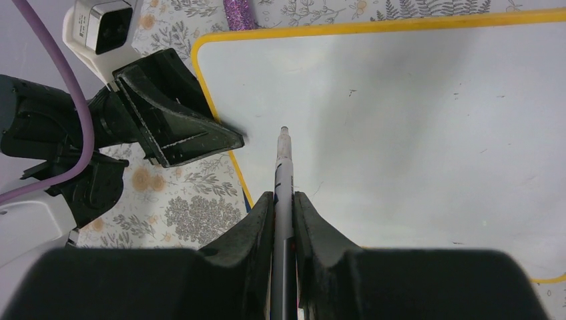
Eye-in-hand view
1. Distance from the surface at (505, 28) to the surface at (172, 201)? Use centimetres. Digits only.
49.6
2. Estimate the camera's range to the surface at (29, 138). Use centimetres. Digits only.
25.6
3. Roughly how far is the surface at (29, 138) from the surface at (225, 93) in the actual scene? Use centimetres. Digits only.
18.0
